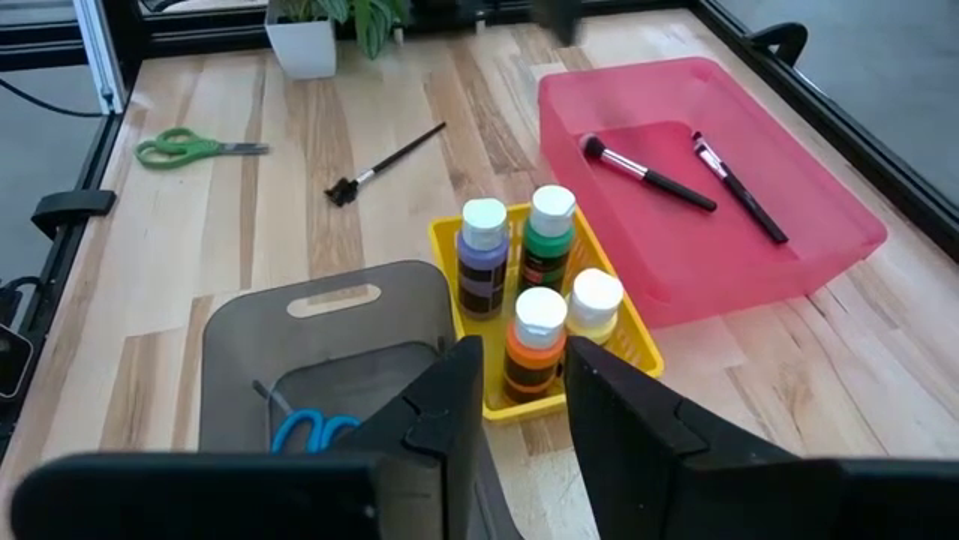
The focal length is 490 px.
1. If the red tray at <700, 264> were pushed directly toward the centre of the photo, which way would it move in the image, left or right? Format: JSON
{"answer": "left"}
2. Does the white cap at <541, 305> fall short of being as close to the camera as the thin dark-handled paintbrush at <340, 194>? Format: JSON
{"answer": "no"}
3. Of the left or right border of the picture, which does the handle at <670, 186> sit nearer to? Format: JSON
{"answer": "right"}
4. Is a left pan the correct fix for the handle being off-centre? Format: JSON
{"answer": "no"}
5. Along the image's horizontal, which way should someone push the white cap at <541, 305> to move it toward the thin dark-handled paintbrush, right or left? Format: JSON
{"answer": "left"}
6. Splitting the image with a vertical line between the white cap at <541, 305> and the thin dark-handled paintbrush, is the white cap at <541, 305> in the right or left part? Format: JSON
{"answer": "right"}
